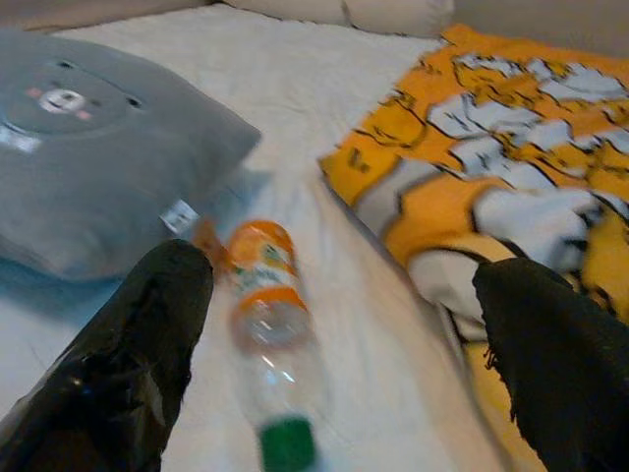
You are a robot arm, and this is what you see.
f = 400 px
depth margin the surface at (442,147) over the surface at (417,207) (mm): 183
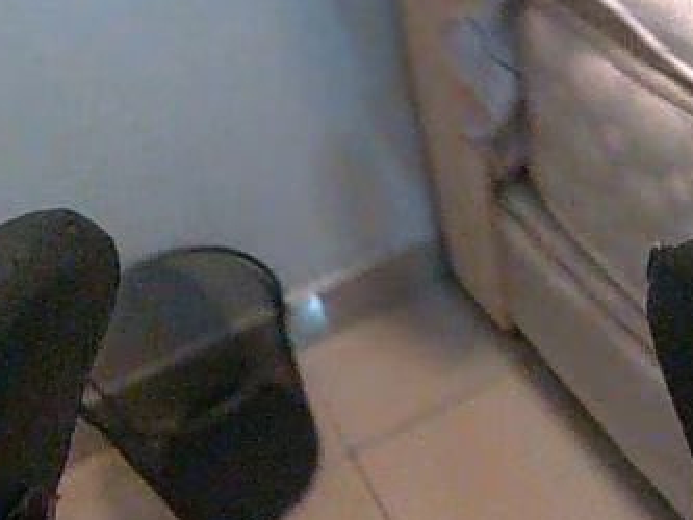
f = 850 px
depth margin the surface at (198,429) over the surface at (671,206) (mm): 207
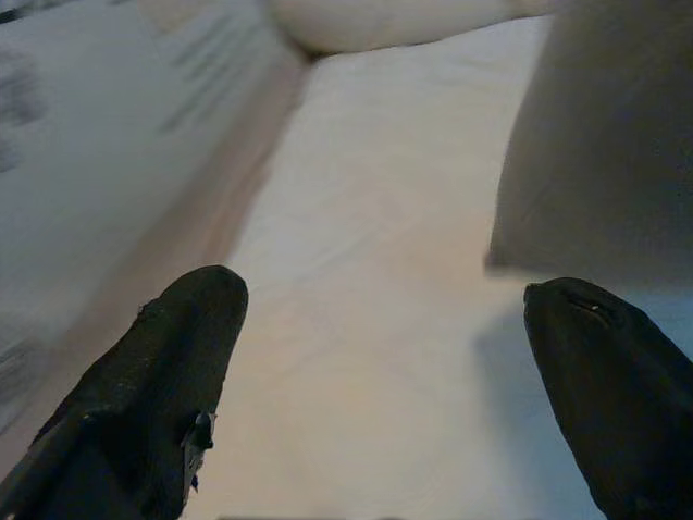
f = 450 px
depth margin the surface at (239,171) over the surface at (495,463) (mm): 292
